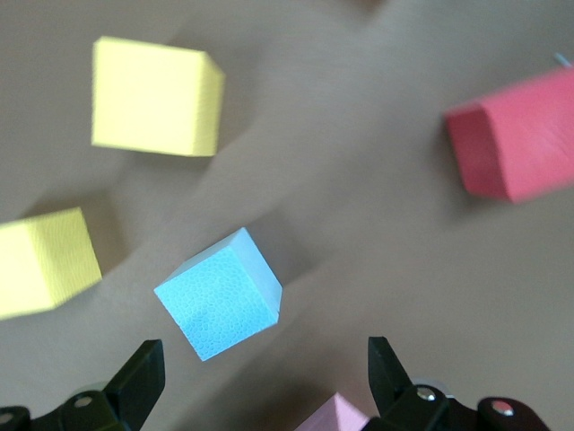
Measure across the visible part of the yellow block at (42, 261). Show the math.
Real span ≈ 6.2 cm
Endpoints: (33, 217), (53, 308)
Apparent span = sqrt((53 - 33)^2 + (308 - 217)^2) = 93 px
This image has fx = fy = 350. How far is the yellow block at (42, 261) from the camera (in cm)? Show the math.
Distance = focal length * real span / apparent span = 350 * 6.2 / 93 = 23.3 cm
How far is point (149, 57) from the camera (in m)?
0.199
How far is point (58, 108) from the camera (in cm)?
26.5
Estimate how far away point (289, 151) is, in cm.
26.4
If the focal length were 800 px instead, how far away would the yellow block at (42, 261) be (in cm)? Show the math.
Distance = focal length * real span / apparent span = 800 * 6.2 / 93 = 53.3 cm
